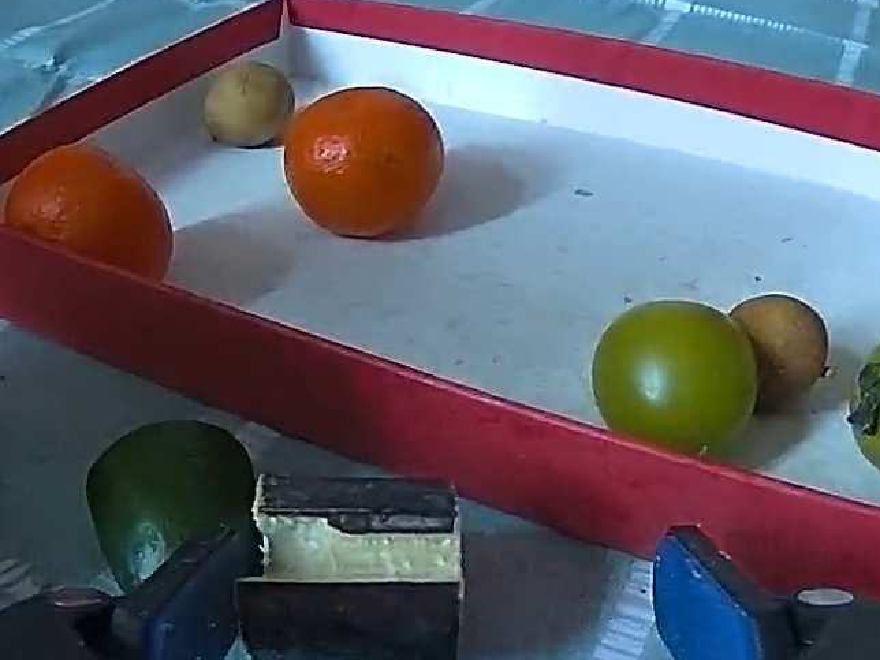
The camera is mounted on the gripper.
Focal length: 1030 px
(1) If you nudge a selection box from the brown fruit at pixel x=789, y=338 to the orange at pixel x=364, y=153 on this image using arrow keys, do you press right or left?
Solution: Left
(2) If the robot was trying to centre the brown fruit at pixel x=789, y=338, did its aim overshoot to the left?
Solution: Yes
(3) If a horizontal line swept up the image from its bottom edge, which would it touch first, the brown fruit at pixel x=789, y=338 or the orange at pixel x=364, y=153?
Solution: The brown fruit
